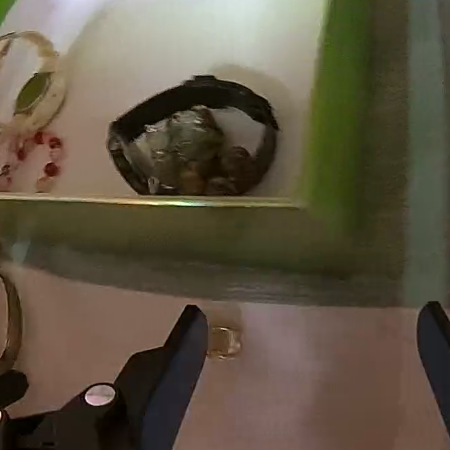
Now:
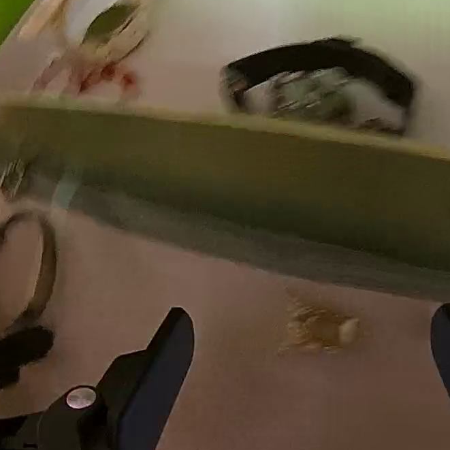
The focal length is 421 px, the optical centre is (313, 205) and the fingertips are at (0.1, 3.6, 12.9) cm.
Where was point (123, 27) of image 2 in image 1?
[43, 95]
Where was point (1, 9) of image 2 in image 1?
out of view
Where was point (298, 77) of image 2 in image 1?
[162, 126]
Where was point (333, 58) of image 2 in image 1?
[197, 96]
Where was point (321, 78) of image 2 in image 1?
[181, 123]
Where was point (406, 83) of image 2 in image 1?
[265, 105]
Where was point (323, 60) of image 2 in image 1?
[189, 101]
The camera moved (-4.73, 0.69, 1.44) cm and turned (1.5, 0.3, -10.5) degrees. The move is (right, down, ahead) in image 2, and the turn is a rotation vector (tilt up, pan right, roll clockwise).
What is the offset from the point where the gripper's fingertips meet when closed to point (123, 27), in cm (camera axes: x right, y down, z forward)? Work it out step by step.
Match in image 1: (43, 95)
Lens distortion: too large to triangulate
Estimated depth ≈ 19.6 cm
Right of the camera ≈ -10.3 cm
Down from the camera ≈ -9.6 cm
Offset = (right, down, depth) - fingertips = (-10.3, -9.6, 19.6) - (0.1, 3.6, 12.9) = (-10.4, -13.2, 6.7) cm
If I closed now, would that point be between the fingertips? no
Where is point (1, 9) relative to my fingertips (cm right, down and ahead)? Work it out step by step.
Match in image 1: out of view, so can't triangulate
Estimated depth ≈ 17.7 cm
Right of the camera ≈ -18.5 cm
Down from the camera ≈ -11.6 cm
Offset = (right, down, depth) - fingertips = (-18.5, -11.6, 17.7) - (0.1, 3.6, 12.9) = (-18.6, -15.2, 4.8) cm
If I closed now, would that point be between the fingertips? no
